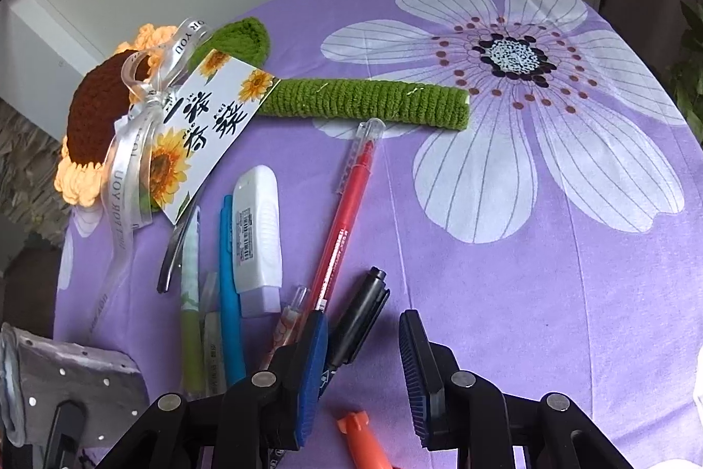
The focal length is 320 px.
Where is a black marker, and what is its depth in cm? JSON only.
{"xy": [359, 323], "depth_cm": 13.0}
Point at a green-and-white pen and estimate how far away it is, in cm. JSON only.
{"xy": [192, 297], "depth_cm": 15.0}
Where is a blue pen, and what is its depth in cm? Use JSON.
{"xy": [230, 292], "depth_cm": 14.9}
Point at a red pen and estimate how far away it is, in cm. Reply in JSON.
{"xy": [352, 199], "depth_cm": 15.5}
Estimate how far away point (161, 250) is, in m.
0.190
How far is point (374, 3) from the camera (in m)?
0.223
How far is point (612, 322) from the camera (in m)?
0.105
